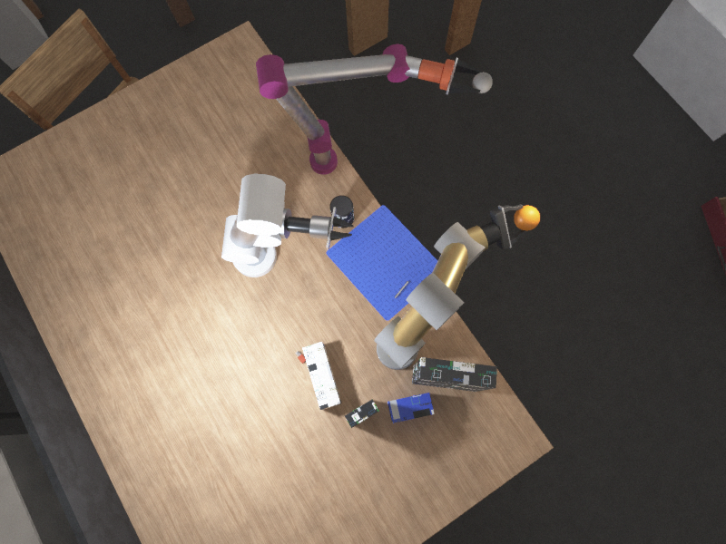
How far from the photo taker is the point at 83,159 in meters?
1.800

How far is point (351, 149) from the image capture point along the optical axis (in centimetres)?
266.0

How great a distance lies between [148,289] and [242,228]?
60.7cm

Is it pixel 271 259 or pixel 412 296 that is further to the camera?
pixel 271 259

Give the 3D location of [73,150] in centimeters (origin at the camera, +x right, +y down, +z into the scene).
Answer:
(-101.8, -43.0, 181.0)

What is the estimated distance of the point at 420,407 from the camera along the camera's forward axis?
58.70 inches

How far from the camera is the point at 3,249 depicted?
171.9cm

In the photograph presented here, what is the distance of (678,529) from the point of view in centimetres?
216.7

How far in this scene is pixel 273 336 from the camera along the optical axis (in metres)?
1.624

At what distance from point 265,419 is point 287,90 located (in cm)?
95.0

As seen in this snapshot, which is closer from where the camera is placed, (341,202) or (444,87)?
(444,87)

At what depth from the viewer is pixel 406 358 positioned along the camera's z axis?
1376 mm

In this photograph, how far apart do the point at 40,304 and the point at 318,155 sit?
3.355 feet

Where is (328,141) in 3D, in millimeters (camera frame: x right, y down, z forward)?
(-105, -400, 1579)

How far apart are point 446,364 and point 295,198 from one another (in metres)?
0.784

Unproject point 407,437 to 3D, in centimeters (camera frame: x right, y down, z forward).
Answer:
(13.4, 49.5, 153.7)

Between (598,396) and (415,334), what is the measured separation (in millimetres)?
1413

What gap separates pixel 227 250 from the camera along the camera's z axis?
1469 mm

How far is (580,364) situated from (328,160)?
1505mm

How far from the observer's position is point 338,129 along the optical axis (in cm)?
269.2

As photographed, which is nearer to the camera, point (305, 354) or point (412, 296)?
point (412, 296)
